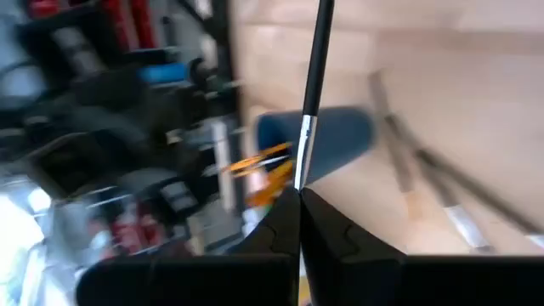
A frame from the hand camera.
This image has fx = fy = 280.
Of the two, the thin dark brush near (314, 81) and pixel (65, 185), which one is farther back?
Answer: Pixel (65, 185)
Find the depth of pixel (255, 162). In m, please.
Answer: 0.301 m
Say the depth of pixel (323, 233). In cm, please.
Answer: 6.9 cm
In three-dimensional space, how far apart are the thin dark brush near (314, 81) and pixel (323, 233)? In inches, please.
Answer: 2.5 in
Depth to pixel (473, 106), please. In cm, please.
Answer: 22.0 cm
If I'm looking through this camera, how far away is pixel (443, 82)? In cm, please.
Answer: 23.6 cm
